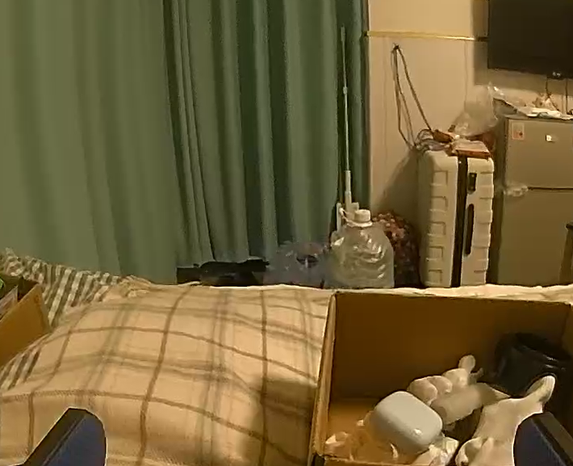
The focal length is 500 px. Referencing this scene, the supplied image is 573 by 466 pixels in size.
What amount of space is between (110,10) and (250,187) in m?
1.161

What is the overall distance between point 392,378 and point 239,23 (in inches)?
85.63

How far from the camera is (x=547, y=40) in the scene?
80.34 inches

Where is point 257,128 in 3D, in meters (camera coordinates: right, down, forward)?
(-0.139, -0.500, 2.350)

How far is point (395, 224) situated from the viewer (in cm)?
215.4

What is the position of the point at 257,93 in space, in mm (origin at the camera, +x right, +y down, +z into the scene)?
(-139, -665, 2302)

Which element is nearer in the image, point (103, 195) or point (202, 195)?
point (103, 195)

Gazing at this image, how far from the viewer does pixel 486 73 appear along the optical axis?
2.162m

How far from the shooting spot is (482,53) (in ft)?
7.027

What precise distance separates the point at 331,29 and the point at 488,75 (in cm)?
78.0

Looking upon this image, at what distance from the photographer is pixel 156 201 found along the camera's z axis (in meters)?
2.042

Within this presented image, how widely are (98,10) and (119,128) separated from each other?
0.420 m

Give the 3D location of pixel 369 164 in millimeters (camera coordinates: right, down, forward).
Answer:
(396, -334, 2367)

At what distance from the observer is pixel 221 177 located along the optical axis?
2.441m

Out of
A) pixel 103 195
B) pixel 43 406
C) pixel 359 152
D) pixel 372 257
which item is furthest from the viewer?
pixel 359 152

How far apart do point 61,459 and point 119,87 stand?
1730 millimetres

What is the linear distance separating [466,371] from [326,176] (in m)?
2.065

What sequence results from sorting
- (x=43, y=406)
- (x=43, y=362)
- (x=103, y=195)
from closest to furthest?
(x=43, y=406)
(x=43, y=362)
(x=103, y=195)

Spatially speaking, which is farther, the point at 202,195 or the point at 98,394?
the point at 202,195

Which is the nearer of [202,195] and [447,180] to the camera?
[447,180]

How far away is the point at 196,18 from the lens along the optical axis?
2.225 m

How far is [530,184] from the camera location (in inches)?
75.30

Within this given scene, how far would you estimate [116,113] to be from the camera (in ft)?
5.329
